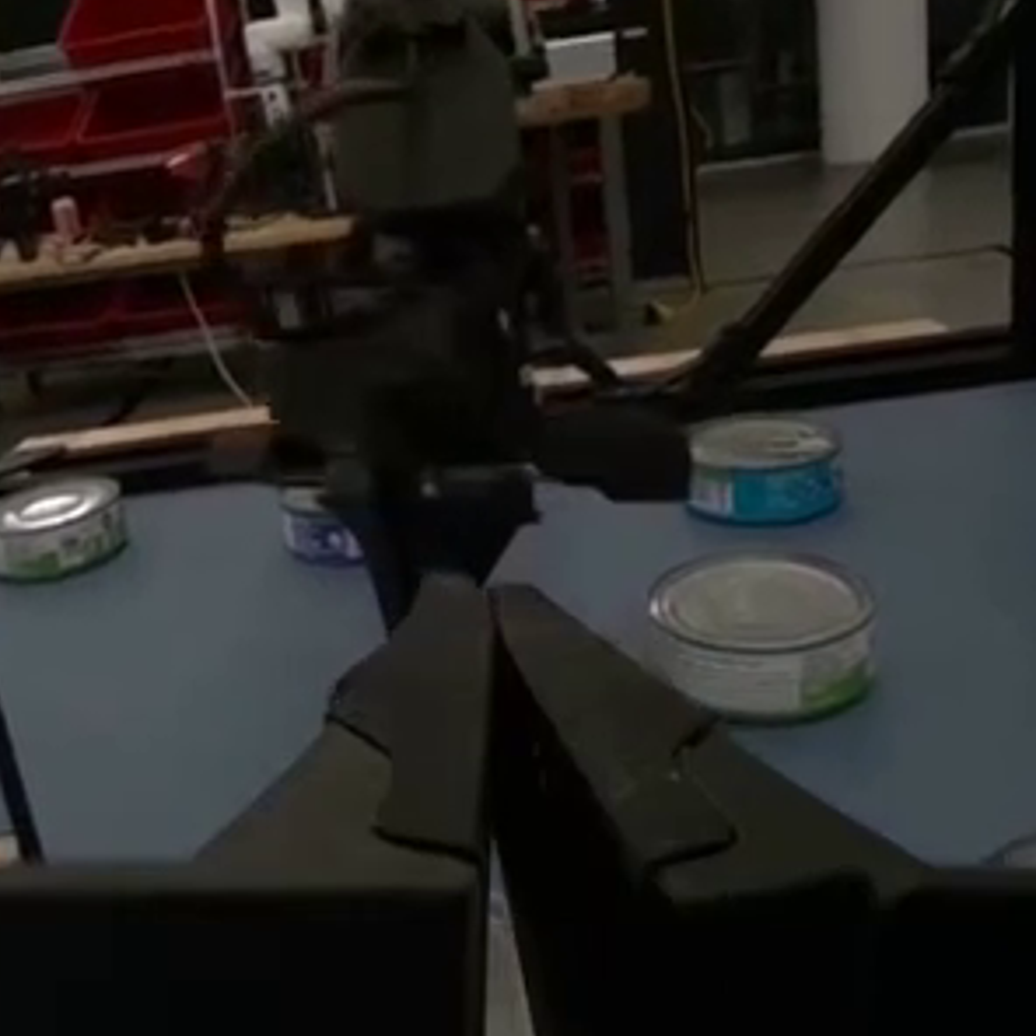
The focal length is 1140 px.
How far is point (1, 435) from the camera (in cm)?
375.3
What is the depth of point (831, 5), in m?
4.70
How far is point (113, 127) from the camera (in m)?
3.58
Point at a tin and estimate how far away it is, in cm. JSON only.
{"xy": [761, 621], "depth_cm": 42.9}
